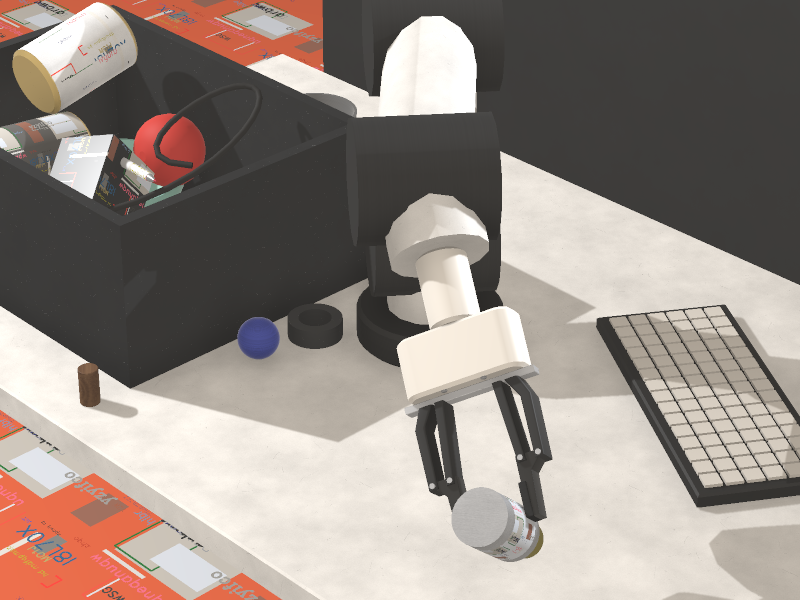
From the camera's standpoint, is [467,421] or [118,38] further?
[118,38]

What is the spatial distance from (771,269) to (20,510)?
119.7cm

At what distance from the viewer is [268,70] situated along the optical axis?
264.6 centimetres

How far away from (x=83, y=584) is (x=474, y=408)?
104.8 centimetres

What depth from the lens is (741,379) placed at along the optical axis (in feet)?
6.660

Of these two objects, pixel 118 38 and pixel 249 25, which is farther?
pixel 249 25

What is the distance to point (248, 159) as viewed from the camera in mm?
2277

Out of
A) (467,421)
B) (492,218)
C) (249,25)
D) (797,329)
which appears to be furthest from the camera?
(249,25)

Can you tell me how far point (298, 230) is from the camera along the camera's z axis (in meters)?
2.121

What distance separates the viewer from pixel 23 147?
7.159 ft

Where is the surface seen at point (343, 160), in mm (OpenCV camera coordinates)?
(-54, -134, 2128)

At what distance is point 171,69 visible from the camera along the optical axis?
2.322 metres

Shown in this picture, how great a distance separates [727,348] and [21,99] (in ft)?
2.580

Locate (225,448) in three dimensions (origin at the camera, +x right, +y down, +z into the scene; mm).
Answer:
(-154, 131, 1958)

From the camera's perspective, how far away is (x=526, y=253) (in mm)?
2265

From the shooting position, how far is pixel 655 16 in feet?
7.652

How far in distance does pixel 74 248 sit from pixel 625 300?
0.545 m
